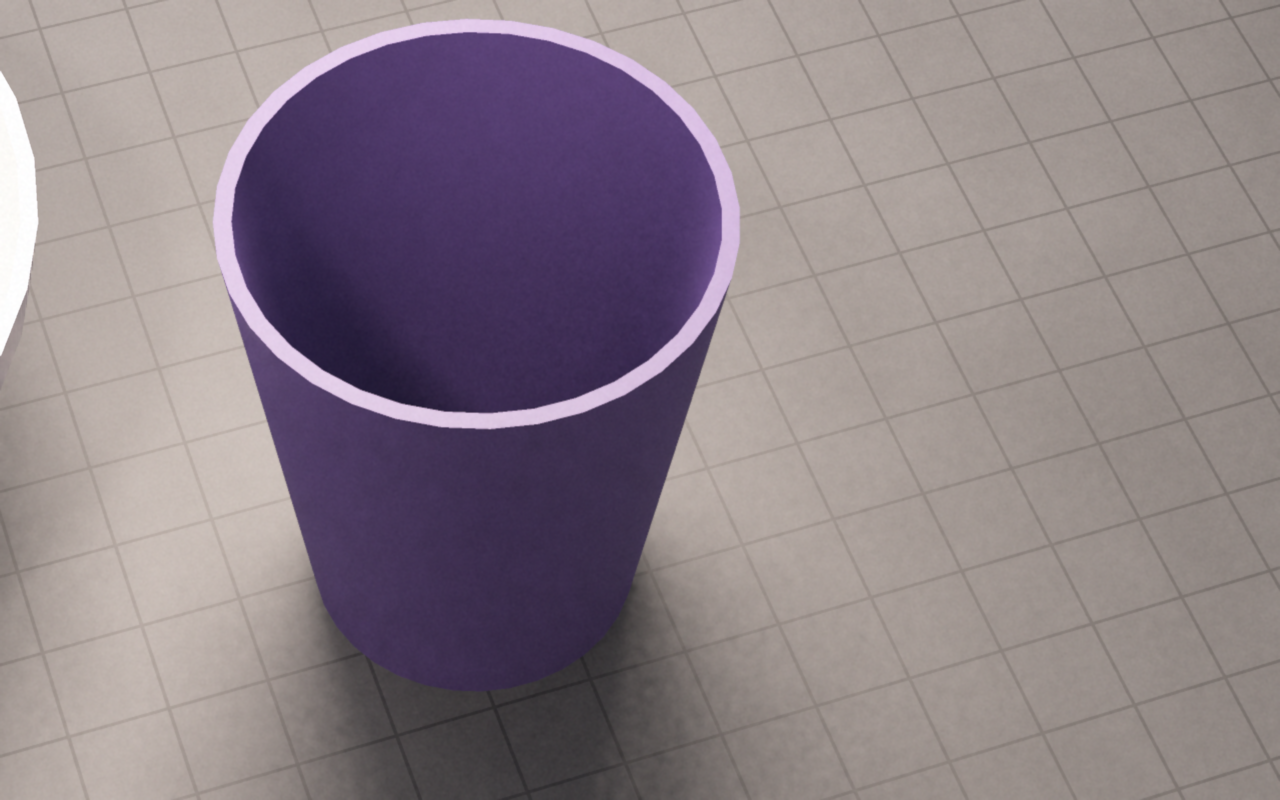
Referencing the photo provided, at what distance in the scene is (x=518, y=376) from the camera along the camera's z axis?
0.65 meters

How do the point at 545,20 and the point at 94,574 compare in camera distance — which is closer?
the point at 94,574

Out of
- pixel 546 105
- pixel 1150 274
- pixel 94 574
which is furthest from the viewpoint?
pixel 1150 274

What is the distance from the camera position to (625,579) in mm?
623

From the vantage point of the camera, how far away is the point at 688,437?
66.6cm

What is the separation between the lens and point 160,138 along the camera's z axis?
0.70m

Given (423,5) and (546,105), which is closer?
(546,105)

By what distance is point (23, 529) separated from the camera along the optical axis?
0.65m

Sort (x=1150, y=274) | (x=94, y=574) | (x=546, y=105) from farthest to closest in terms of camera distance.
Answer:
(x=1150, y=274) → (x=94, y=574) → (x=546, y=105)

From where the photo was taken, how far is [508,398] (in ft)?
2.15

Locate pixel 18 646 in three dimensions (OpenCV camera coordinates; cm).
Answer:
(-11.7, 4.6, 63.0)

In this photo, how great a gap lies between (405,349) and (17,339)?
78 mm

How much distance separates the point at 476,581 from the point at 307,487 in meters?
0.03

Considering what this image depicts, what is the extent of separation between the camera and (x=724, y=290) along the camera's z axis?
55.6 cm

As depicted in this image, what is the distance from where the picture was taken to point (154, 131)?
2.315ft

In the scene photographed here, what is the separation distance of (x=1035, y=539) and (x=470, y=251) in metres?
0.13

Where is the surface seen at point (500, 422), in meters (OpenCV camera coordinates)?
(-0.022, 0.004, 0.538)

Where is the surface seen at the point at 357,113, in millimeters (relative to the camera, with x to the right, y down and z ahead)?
(-50, -51, 592)

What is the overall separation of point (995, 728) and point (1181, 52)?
0.18m

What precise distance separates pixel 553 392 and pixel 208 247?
8.8cm

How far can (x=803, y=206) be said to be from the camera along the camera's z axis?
0.70 m

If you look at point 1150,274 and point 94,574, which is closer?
point 94,574

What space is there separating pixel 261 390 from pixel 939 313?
17.1cm
